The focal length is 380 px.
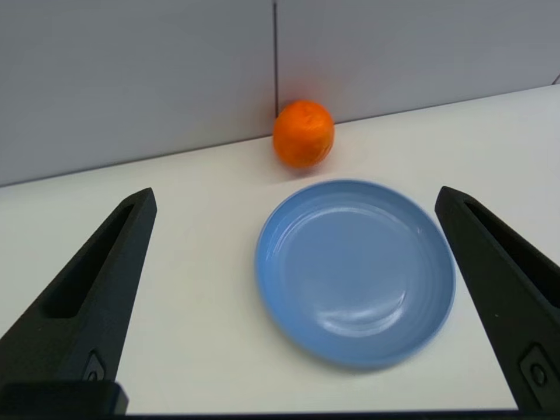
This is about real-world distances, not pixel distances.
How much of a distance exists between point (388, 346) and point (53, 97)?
416 millimetres

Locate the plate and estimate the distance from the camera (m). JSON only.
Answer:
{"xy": [354, 270], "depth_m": 0.401}

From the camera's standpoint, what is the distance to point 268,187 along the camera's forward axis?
463mm

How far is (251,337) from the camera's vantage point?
1.209 feet

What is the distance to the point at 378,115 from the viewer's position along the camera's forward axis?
0.522 meters

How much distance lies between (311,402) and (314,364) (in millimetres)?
33

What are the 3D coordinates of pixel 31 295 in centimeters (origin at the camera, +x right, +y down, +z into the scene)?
(-26.7, 9.2, 39.4)

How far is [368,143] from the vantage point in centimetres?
49.8

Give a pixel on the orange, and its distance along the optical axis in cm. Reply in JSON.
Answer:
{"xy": [304, 133], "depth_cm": 42.3}

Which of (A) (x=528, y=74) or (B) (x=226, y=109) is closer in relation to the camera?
(B) (x=226, y=109)

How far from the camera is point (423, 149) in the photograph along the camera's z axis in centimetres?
49.2

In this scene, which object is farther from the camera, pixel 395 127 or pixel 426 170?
pixel 395 127

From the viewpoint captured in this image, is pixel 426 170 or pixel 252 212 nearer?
pixel 252 212

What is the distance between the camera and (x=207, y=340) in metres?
0.367

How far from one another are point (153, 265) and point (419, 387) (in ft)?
0.962

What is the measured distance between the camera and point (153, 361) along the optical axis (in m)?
0.358

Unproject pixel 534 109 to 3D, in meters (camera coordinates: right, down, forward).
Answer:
(0.353, -0.139, 0.526)

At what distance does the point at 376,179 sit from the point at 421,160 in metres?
0.069

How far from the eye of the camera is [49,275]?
1.333 feet
